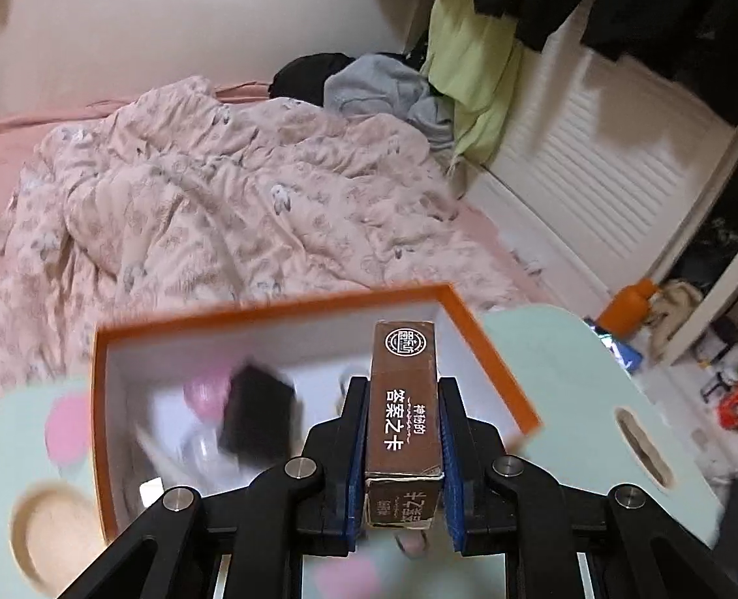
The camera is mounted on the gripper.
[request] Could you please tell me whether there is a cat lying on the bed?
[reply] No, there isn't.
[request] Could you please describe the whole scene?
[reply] A black gripper is holding a small brown box with white Chinese writing above a pale green table, where an orange-rimmed tray holds several blurry items. Behind the table is a bed with a rumpled pink patterned cover, and clothes hang near a white slatted panel on the right.
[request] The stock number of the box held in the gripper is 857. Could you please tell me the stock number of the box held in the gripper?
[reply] It is 857.
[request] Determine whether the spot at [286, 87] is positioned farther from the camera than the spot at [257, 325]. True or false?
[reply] true
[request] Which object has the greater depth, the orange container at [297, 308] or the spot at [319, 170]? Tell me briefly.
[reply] The spot at [319, 170] lies farther out.
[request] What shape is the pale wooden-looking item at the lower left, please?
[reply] It is round.
